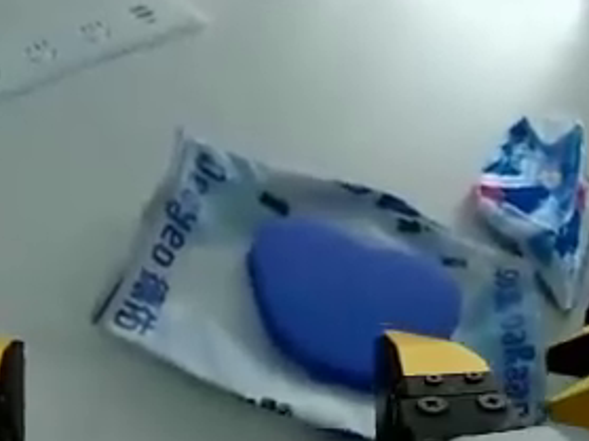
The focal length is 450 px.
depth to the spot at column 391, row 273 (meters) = 0.221
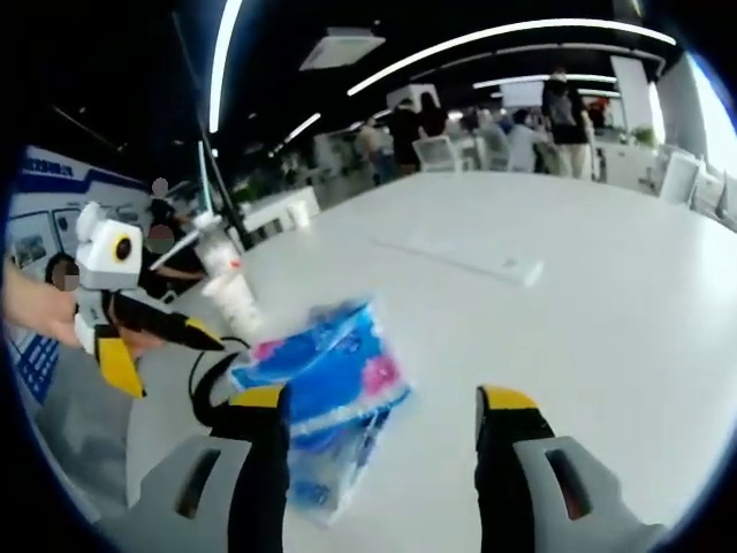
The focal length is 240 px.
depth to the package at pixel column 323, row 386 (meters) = 0.173
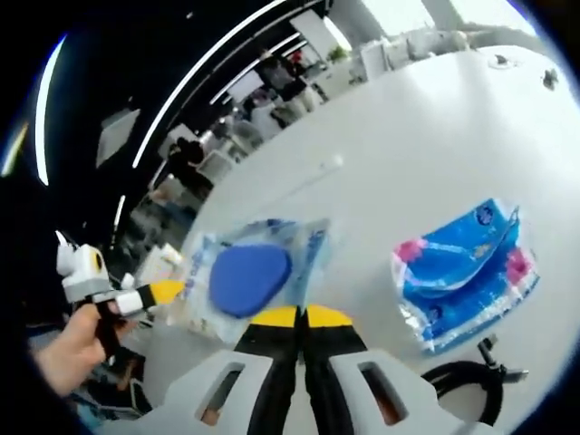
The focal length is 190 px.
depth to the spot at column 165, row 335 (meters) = 0.373
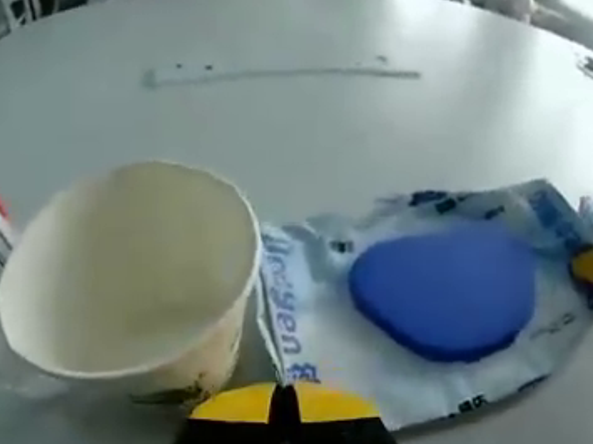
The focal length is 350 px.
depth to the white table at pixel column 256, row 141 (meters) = 0.252
